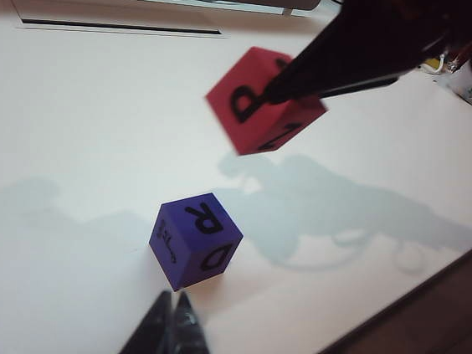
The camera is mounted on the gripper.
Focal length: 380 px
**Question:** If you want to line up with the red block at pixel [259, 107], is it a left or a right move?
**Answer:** Right

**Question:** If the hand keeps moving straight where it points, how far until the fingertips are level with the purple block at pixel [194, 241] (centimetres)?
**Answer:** 15.5 cm

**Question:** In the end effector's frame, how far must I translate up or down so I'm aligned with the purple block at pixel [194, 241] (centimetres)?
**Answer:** 11.8 cm down

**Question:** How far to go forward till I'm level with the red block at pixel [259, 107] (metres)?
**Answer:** 0.169 m

